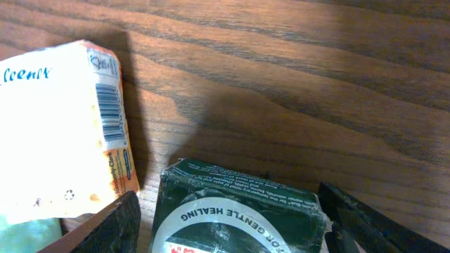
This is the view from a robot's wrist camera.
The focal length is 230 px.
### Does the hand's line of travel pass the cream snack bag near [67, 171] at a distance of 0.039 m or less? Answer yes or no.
No.

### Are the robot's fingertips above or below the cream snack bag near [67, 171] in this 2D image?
Below.

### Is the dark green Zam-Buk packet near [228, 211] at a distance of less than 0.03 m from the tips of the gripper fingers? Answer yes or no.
Yes.

